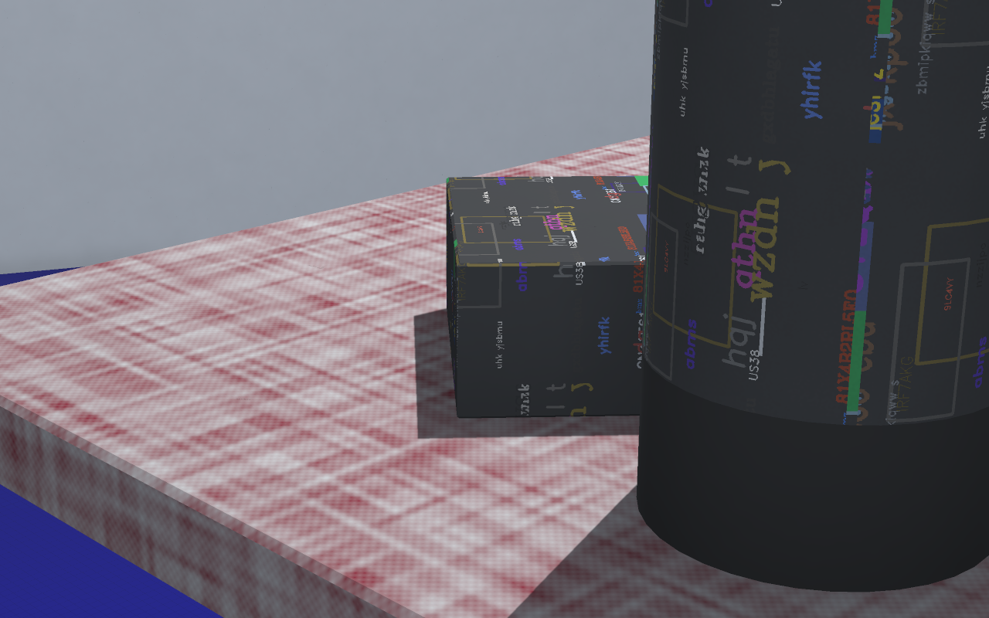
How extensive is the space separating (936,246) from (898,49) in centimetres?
4.2

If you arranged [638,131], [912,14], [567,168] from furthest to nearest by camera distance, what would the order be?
[638,131] > [567,168] > [912,14]

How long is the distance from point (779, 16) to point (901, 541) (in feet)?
0.390

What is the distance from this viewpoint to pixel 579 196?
19.91 inches

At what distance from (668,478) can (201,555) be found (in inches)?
4.68

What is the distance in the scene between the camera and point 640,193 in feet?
1.673

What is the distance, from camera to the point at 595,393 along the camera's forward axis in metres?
0.451

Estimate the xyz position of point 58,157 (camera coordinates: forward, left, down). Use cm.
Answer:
(265.7, 71.7, -24.8)

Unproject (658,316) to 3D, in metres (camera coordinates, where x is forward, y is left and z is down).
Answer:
(0.370, -0.038, 0.002)

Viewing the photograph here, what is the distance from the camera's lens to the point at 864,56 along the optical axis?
321 mm

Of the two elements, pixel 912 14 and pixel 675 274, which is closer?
pixel 912 14

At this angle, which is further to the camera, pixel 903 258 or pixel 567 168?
pixel 567 168

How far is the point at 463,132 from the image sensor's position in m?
2.886

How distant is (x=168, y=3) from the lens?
8.669 ft

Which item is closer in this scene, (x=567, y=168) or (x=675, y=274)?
(x=675, y=274)

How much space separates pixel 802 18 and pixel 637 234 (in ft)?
0.490

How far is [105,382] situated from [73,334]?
4.6cm

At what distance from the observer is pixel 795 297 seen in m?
0.339

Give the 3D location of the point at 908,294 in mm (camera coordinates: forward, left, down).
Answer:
(336, -86, -3)

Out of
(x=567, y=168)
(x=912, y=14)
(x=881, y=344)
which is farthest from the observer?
(x=567, y=168)

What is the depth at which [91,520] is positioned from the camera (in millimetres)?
439

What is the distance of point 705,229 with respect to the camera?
348 millimetres

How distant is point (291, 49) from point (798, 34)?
2.476m
